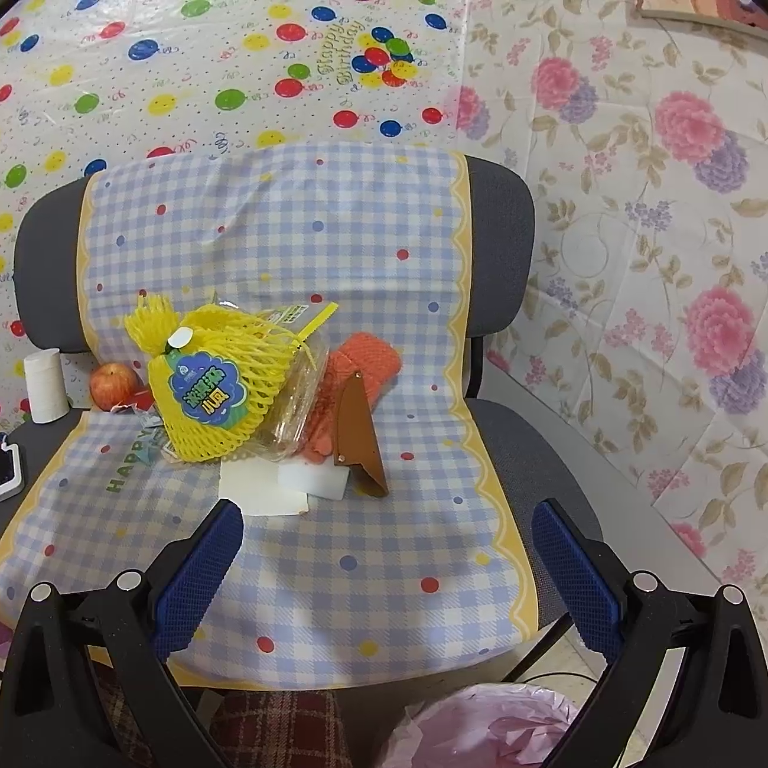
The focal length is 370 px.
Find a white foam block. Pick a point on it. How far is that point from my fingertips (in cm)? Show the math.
Where the fingertips would meet: pixel (388, 503), depth: about 12.9 cm
White foam block: pixel (324, 481), depth: about 34.6 cm
Forward = object depth - fingertip depth = 34.6 - 12.9 = 21.7 cm
Right of the fingertips: about -6.1 cm
Down from the fingertips: about 4.0 cm
Total distance = sqrt(forward^2 + right^2 + down^2) = sqrt(21.7^2 + (-6.1)^2 + 4.0^2) = 22.9 cm
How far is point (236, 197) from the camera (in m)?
0.387
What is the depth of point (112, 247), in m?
0.368
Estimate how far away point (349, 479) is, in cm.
37.9
